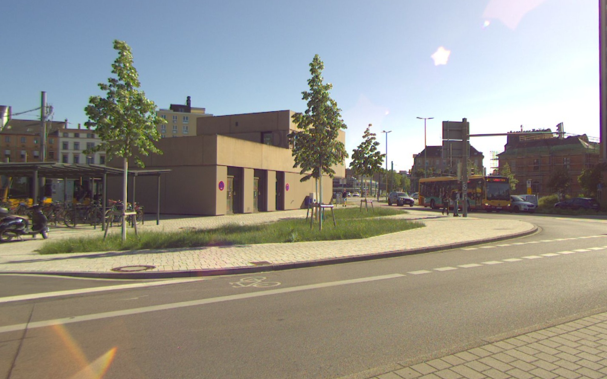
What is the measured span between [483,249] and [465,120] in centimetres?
1935

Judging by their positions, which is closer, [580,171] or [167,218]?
[167,218]

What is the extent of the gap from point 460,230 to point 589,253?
5.19 metres

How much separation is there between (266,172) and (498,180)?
783 inches

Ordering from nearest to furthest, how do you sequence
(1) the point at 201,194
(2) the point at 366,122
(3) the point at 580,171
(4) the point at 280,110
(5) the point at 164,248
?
(5) the point at 164,248 < (1) the point at 201,194 < (2) the point at 366,122 < (4) the point at 280,110 < (3) the point at 580,171

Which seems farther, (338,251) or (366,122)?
(366,122)

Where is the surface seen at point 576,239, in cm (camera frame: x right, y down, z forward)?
(800, 140, 1225)

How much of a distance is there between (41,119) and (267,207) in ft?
48.6

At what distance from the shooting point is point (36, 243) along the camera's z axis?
453 inches

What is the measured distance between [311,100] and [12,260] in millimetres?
9358

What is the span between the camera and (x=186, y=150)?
25.2 m

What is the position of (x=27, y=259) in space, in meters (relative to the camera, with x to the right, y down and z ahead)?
(-5.93, 1.44, 9.14)

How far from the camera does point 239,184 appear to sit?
27.0 m

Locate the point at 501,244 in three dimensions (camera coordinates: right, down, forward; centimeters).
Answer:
(530, 142, 1123)

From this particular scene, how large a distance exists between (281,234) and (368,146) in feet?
51.0

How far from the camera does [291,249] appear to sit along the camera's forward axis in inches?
400

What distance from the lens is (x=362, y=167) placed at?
1080 inches

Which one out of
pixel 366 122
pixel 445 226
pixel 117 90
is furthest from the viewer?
pixel 366 122

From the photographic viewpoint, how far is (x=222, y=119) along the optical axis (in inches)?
1387

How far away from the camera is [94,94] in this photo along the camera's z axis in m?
12.6

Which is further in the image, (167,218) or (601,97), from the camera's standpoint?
(601,97)

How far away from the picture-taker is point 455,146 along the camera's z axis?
27.6m

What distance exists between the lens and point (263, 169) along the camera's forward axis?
97.5 ft
